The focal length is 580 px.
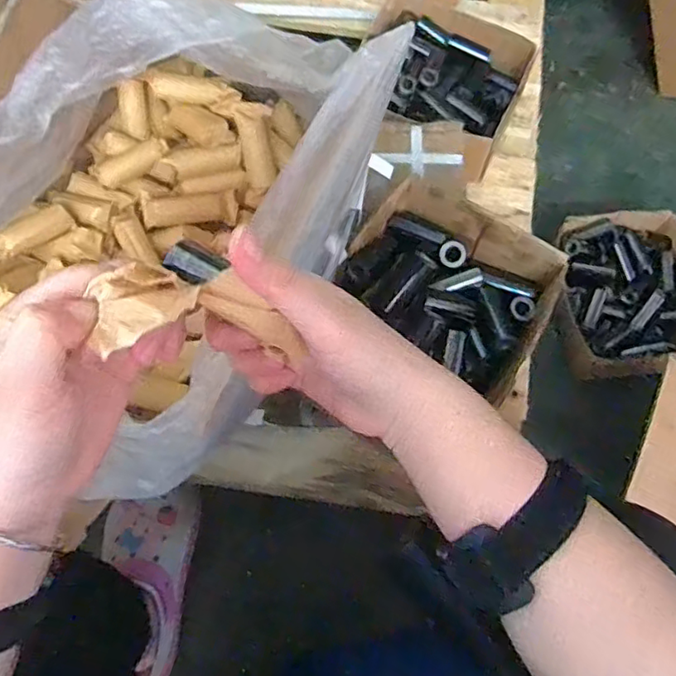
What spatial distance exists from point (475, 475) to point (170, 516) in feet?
1.633

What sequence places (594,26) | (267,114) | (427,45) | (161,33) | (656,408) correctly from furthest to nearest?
(594,26) > (427,45) > (656,408) > (267,114) > (161,33)

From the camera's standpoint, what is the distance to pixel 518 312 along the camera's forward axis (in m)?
0.484

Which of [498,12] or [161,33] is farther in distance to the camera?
[498,12]

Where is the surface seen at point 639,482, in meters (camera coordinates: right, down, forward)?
(0.284, 0.136, 0.543)

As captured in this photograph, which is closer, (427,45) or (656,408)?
(656,408)

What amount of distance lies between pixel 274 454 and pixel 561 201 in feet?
1.855

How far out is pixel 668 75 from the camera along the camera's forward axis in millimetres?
845

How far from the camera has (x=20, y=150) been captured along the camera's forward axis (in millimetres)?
409

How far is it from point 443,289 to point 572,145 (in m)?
0.544

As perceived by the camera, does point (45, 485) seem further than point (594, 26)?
No

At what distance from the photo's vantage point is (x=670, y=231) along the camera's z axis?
73.7 cm

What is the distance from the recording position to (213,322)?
278mm

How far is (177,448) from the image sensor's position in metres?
0.323

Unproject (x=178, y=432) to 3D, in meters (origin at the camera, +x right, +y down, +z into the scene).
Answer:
(-0.089, 0.052, 0.322)

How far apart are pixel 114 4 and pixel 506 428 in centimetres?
34.3

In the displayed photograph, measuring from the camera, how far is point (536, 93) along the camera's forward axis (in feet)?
2.403

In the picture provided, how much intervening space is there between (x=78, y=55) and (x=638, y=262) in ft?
2.169

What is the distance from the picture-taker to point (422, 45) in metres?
0.674

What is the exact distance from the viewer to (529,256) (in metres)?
0.483

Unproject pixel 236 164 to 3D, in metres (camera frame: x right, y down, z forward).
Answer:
(-0.088, -0.150, 0.498)

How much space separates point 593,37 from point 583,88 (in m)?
0.072

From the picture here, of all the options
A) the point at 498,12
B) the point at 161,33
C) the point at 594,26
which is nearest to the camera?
the point at 161,33
